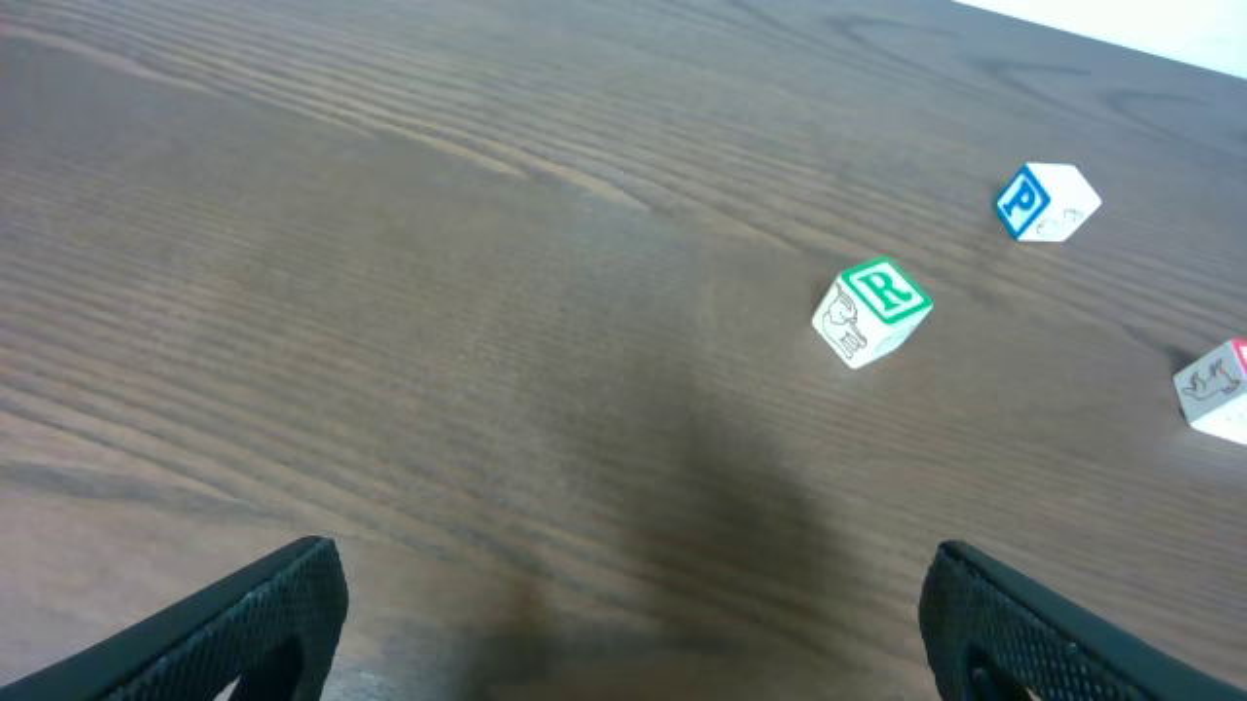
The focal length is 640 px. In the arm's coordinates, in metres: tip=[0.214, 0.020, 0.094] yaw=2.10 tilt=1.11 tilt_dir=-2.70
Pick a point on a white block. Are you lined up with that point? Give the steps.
White block: pixel (1210, 382)
Spot straight below the gripper: (564, 691)
Error right in the image ≈ 0.270 m
Error up in the image ≈ 0.123 m
Image right, in the arm's axes = (cos(yaw), sin(yaw)) = (cos(2.10), sin(2.10)) = (-0.505, 0.863)
Image up, in the arm's axes = (-sin(yaw), cos(yaw)) = (-0.863, -0.505)
Move = error right × image right + error up × image up = 0.270 × (-0.505, 0.863) + 0.123 × (-0.863, -0.505) = (-0.242, 0.171) m
Goal = tip + move = (0.214, 0.020) + (-0.242, 0.171) = (-0.028, 0.191) m
Length of the move = √((-0.242)² + 0.171²) = 0.296 m
Lined up (within 0.02 m)? 0.296 ≥ 0.02, so no
